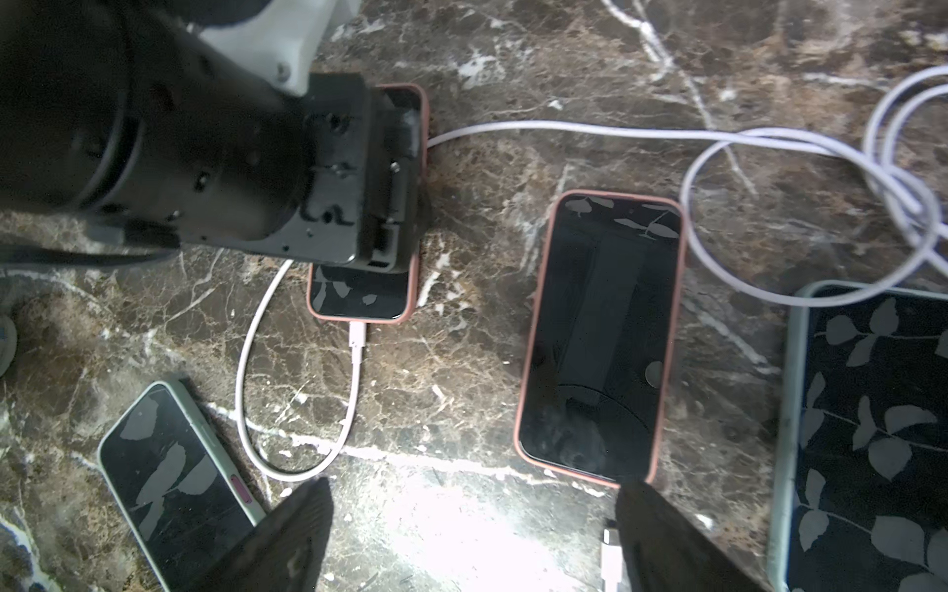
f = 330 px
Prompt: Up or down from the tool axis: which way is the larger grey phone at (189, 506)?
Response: The gripper should go down.

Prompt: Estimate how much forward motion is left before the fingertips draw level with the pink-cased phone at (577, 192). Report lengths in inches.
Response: Approximately 5.6 inches.

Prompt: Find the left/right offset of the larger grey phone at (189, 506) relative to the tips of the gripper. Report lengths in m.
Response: It's 0.185 metres left.

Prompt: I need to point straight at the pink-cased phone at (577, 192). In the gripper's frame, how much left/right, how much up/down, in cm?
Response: Move 6.3 centimetres right and 5.5 centimetres up.

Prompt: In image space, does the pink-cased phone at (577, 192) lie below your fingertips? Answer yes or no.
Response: No.

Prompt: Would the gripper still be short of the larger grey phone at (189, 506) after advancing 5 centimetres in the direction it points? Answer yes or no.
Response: Yes.

